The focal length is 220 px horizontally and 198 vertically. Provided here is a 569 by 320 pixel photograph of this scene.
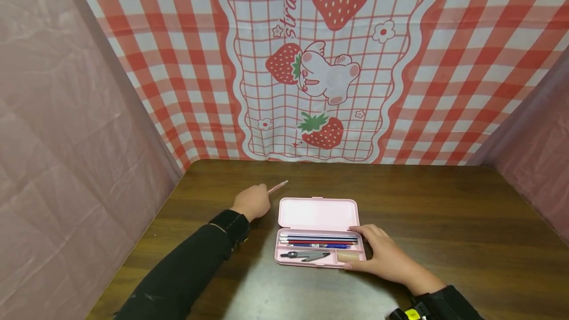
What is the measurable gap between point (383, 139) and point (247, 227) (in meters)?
0.492

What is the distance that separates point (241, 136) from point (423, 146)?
0.563 meters

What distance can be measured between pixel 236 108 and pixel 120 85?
27.8cm

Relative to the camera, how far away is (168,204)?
64.1 cm

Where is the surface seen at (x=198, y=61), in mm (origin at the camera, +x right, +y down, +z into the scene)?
(-206, -275, 546)

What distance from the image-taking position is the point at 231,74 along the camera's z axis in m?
0.569

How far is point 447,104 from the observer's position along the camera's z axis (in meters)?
0.552

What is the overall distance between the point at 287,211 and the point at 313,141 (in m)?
0.264

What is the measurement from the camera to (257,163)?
785 mm

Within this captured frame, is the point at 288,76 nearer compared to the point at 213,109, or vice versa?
the point at 288,76

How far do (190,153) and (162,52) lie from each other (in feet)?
1.174

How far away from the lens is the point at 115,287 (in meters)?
0.460

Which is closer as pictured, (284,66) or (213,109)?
(284,66)

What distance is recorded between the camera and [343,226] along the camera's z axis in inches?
20.85

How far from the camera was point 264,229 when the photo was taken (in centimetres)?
56.1

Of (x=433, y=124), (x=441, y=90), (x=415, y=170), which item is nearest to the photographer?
(x=441, y=90)

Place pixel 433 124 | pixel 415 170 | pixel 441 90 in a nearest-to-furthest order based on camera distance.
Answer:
pixel 441 90
pixel 433 124
pixel 415 170

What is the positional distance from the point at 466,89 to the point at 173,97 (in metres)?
0.767

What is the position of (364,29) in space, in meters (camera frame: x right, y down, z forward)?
(0.182, -0.307, 0.461)

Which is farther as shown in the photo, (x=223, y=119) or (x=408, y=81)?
(x=223, y=119)

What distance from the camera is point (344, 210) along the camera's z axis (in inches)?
21.64

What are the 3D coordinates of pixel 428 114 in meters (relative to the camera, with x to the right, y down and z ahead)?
(0.398, -0.132, 0.576)

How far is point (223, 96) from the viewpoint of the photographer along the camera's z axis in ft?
2.024
